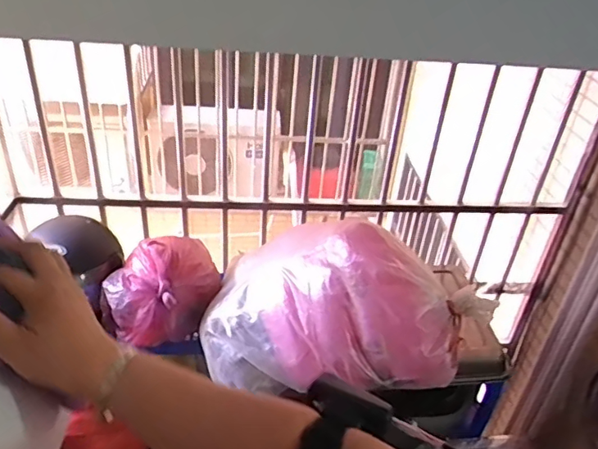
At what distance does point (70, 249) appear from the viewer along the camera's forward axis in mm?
1271

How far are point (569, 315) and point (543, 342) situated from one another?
0.13m

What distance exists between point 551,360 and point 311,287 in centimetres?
95.6

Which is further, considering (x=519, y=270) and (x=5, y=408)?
(x=519, y=270)

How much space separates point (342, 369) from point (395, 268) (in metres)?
0.24

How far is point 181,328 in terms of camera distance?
124.8 centimetres

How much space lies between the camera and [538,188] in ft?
5.28

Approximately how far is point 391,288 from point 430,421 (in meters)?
0.55

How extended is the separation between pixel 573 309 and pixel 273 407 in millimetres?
1368

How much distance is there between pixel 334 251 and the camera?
1087 millimetres

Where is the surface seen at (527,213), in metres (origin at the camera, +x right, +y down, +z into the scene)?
(0.636, -0.031, 1.465)

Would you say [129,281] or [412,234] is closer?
[129,281]

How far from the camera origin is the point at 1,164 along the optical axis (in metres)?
1.31

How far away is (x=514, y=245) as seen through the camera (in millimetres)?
1562

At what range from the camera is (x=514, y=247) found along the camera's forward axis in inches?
61.71

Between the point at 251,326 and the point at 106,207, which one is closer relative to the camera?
the point at 251,326

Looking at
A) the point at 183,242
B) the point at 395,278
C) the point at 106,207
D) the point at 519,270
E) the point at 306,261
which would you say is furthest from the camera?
the point at 519,270

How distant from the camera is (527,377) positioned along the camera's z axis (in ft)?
5.51

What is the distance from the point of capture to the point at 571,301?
1492mm

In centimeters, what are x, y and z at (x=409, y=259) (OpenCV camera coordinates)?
(21.5, 6.8, 102.9)

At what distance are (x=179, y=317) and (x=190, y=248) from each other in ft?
0.54

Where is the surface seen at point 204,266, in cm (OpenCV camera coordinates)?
(-23.1, 10.3, 128.6)

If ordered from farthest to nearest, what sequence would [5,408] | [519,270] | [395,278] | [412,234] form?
[412,234], [519,270], [395,278], [5,408]
